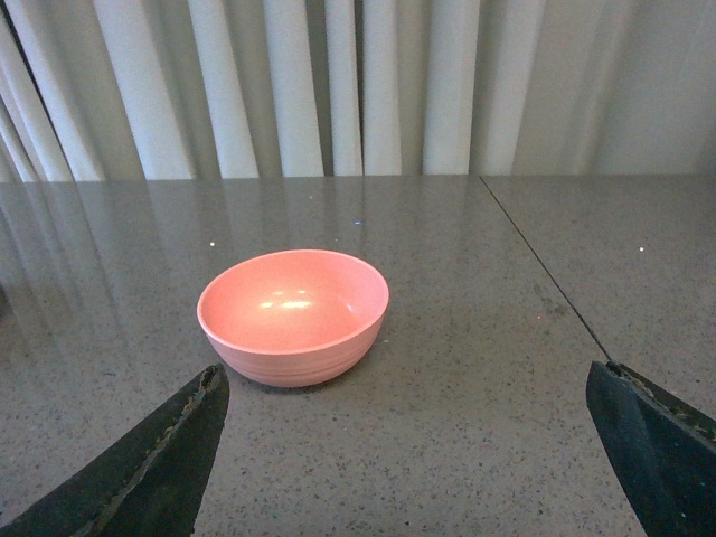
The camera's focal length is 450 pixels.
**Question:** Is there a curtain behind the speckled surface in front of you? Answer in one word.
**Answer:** Yes

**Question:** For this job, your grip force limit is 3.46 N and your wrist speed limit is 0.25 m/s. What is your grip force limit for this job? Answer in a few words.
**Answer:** 3.46 N

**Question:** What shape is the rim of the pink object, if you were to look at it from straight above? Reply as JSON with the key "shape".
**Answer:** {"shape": "round"}

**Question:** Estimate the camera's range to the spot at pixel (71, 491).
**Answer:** 0.063m.

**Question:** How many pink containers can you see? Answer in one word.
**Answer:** One

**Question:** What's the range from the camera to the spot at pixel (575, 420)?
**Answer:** 0.289m.

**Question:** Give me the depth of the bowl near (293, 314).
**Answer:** 0.388m.

